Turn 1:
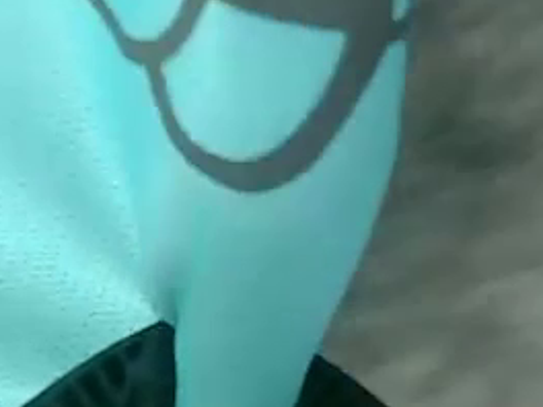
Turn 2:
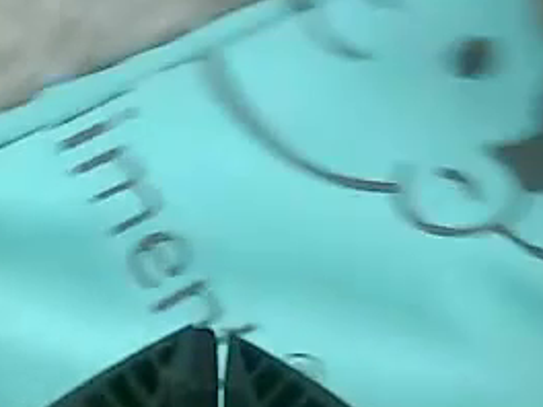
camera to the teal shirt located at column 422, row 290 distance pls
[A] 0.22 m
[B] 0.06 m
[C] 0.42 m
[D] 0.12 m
[A]
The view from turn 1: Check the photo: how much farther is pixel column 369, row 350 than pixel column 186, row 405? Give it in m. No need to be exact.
0.03 m.
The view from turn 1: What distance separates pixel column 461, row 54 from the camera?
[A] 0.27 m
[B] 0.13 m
[B]
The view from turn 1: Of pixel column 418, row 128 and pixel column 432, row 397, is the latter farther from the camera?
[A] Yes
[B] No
[A]
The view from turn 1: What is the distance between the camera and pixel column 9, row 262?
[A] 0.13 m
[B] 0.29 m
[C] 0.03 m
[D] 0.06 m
[A]
